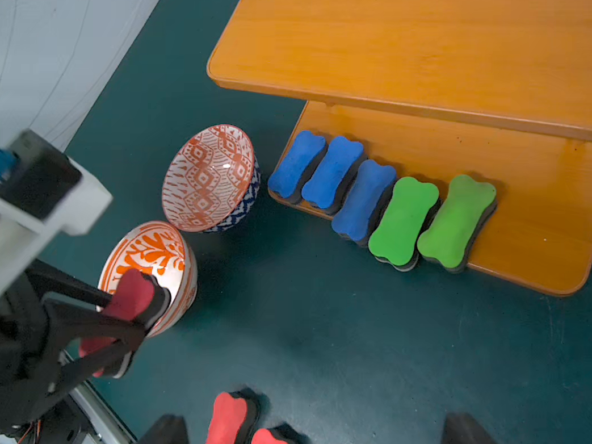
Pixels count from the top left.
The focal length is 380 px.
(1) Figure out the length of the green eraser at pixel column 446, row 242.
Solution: 7.1 cm
